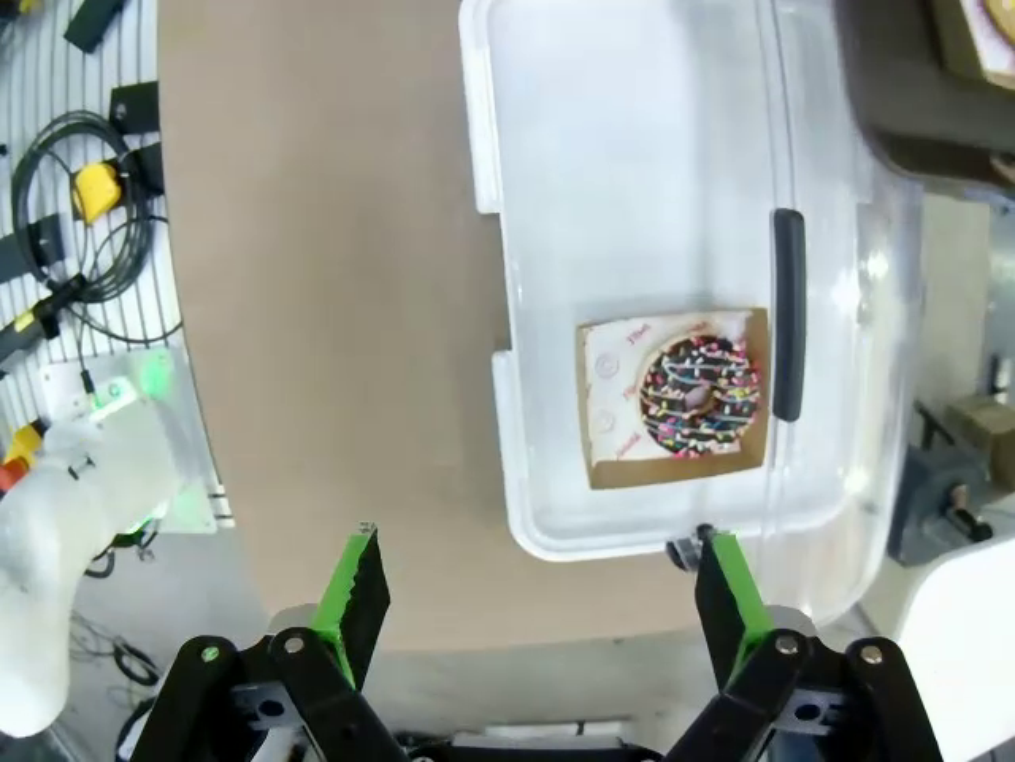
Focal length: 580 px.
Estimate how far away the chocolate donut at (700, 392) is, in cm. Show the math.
Real span ≈ 9.1 cm
Opposite edges: (641, 409), (759, 381)
Apparent span = sqrt((759 - 641)^2 + (409 - 381)^2) = 121 px
Depth = focal length * real span / apparent span = 580 * 9.1 / 121 = 43.6 cm
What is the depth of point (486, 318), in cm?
42.9
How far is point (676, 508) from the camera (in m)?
0.456
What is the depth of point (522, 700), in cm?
161.1
